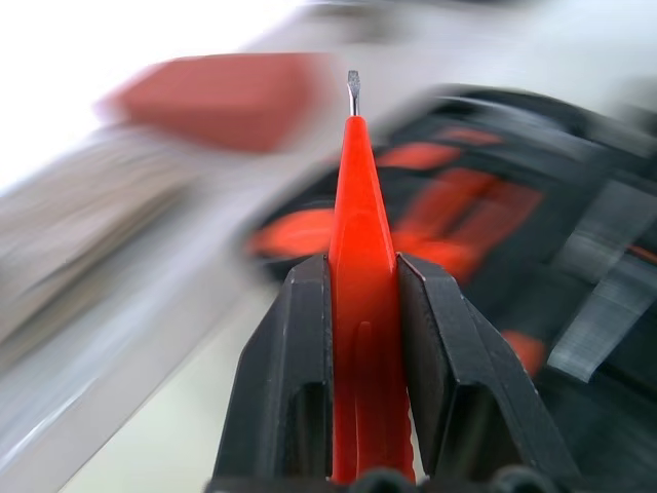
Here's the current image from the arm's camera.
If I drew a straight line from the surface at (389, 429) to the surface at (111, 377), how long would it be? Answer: 22.8 centimeters.
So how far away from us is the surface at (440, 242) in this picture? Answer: 23.3 centimeters.
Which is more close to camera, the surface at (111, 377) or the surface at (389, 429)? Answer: The surface at (389, 429).
